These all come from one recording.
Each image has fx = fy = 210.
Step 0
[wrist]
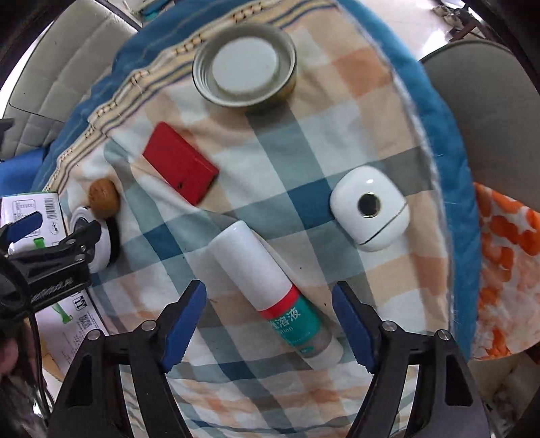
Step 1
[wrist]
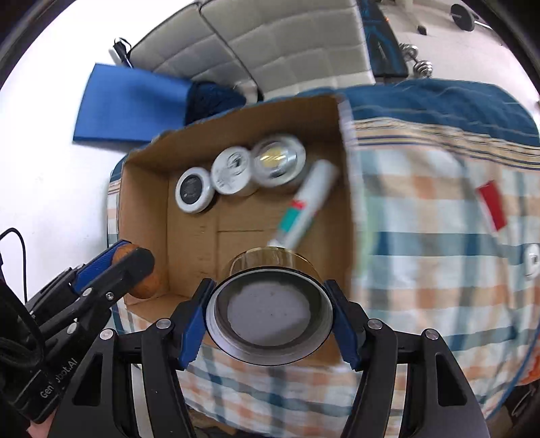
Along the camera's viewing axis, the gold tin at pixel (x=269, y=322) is 4.2 inches out.
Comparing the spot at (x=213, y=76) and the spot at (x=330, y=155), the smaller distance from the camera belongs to the spot at (x=330, y=155).
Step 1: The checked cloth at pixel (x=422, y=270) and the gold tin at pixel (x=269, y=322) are 8.6 inches apart.
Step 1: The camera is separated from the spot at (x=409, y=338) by 2.6 inches.
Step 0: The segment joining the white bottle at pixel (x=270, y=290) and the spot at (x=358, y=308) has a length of 2.6 inches.
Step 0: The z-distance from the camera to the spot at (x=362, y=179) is 4.7 inches.
